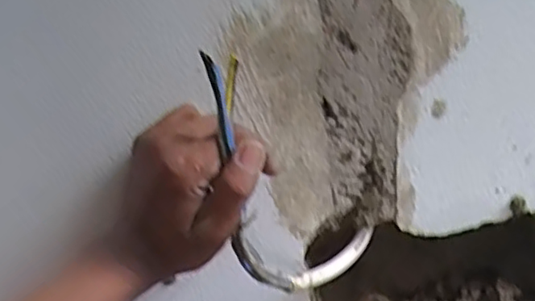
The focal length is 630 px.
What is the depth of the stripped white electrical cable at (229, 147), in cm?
41.4
